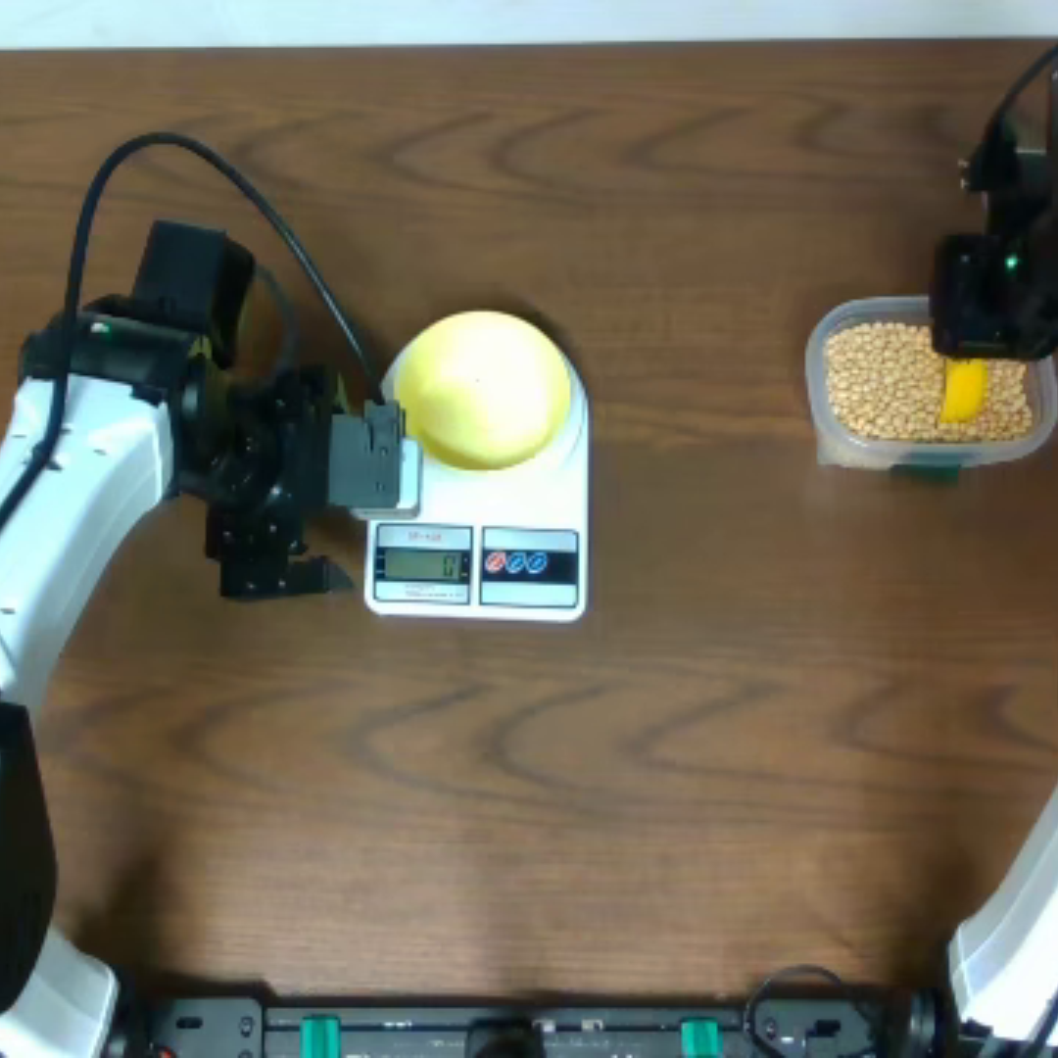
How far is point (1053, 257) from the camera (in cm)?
70.2
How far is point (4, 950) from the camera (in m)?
0.471
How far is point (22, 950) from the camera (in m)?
0.490
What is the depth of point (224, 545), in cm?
76.7
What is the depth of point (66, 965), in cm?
63.3
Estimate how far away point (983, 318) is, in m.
0.781
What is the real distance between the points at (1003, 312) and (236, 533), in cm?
45.8
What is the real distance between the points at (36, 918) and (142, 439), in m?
0.198
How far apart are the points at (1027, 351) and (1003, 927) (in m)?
0.343
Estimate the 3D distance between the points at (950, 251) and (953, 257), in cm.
0.4
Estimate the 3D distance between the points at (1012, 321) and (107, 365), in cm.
51.6
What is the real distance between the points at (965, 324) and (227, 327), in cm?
42.7
